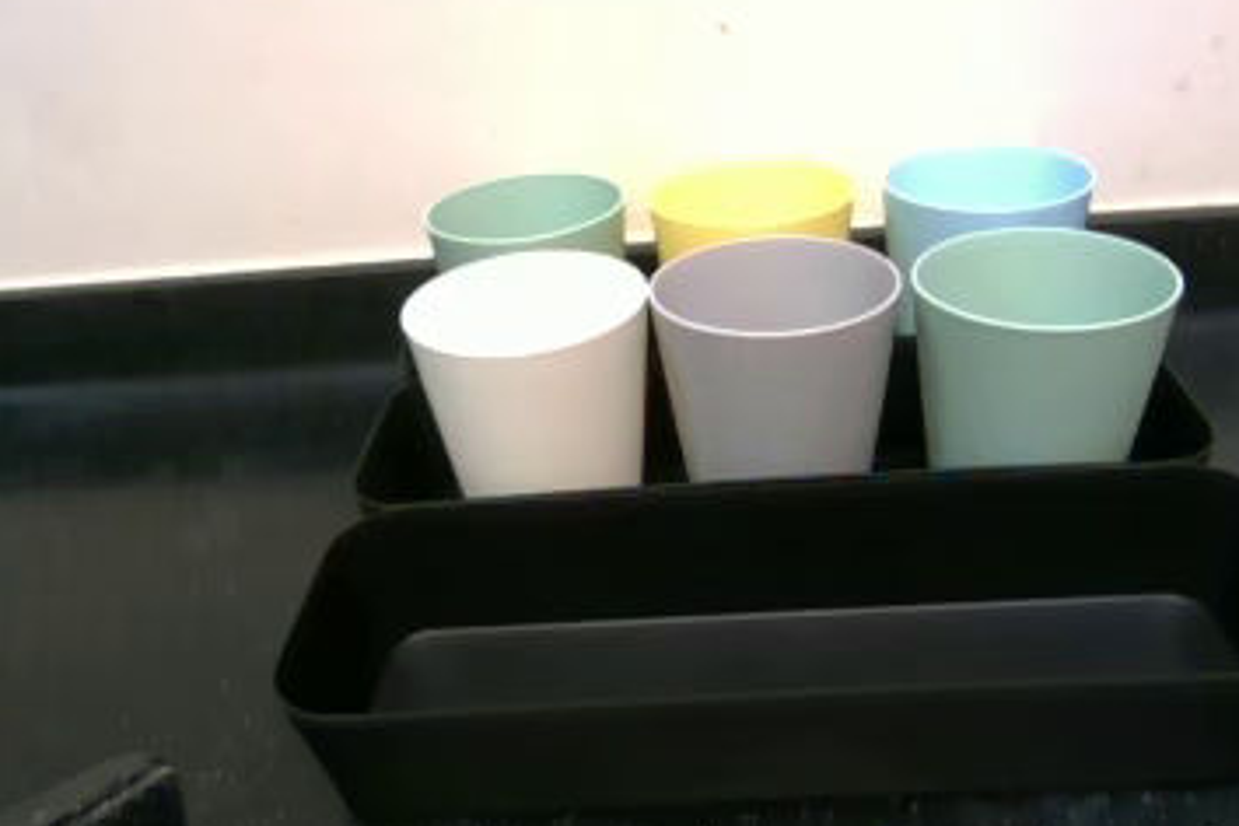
After turning the image 90 degrees counterclockwise, is the green cup located at [1009, 285] below or above the yellow cup located at [789, 194]? Answer: Above.
If x runs from the photo's left edge rightward, is the green cup located at [1009, 285]'s x minus the yellow cup located at [789, 194]'s x positive? Answer: Yes.
